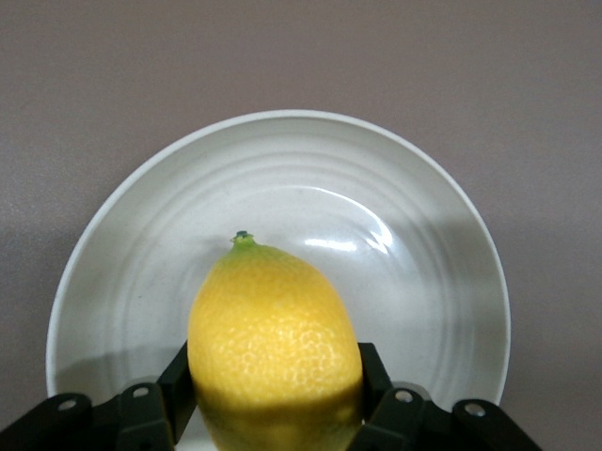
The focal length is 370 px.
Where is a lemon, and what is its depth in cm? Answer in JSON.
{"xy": [275, 361], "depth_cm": 11.2}
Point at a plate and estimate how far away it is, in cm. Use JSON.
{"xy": [329, 188], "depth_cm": 17.0}
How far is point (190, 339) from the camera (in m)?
0.13
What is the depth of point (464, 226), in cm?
18.1
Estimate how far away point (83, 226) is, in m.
0.16
